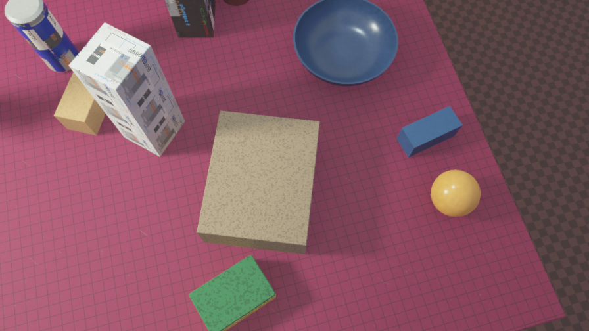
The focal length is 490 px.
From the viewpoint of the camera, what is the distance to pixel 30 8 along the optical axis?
0.677m

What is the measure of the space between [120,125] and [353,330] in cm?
43.2

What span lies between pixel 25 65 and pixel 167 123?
0.942 feet

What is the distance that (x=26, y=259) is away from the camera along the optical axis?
68.7cm

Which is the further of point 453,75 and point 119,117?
point 453,75

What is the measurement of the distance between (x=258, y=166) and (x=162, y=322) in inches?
9.75

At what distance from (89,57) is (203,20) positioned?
252mm

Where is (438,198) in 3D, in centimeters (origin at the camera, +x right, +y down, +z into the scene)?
(20.0, 4.5, 67.7)

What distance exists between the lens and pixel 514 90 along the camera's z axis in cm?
175.1

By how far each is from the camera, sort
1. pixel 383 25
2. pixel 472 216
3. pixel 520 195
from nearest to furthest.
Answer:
pixel 472 216 → pixel 383 25 → pixel 520 195

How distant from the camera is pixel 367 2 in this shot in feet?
2.614

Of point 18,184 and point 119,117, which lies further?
point 18,184

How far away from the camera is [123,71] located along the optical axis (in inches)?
22.07

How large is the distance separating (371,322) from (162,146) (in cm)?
39.3

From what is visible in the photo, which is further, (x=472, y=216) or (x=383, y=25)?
(x=383, y=25)

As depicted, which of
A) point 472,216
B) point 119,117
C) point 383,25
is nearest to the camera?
point 119,117

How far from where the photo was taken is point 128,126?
0.676 meters

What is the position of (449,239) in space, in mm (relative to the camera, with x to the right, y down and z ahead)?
(223, 107, 703)

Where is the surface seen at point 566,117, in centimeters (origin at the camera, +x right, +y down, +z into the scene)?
(95.5, -17.0, 171.6)

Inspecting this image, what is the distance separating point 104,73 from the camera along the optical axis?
559mm

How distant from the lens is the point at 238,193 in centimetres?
65.8

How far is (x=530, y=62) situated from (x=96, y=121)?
5.252ft

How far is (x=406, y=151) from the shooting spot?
2.439 ft
